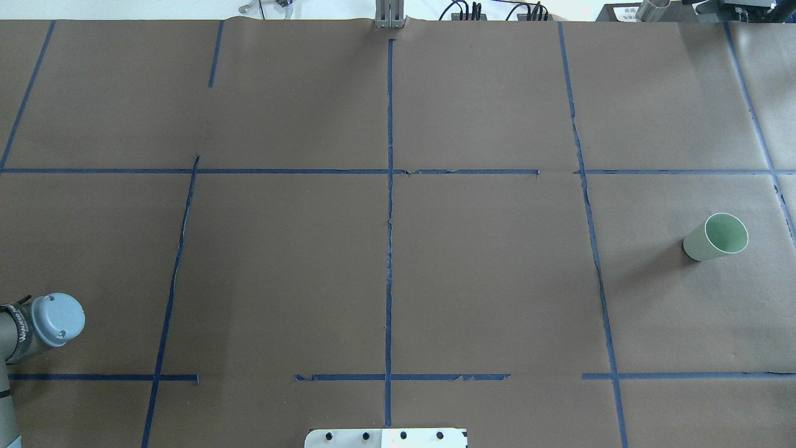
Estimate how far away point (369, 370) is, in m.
0.761
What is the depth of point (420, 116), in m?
0.945
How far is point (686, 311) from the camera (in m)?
0.798
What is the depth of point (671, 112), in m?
0.951
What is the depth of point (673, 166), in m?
0.908
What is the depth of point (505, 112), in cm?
95.0
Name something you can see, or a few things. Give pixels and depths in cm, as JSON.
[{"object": "small metal cup", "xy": [649, 10], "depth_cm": 107.3}]
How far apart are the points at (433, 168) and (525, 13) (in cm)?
54.6
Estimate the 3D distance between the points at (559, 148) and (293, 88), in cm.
60.2
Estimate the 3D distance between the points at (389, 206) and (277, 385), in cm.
38.7
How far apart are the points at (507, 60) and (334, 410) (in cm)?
82.8
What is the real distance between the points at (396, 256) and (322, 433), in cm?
32.9
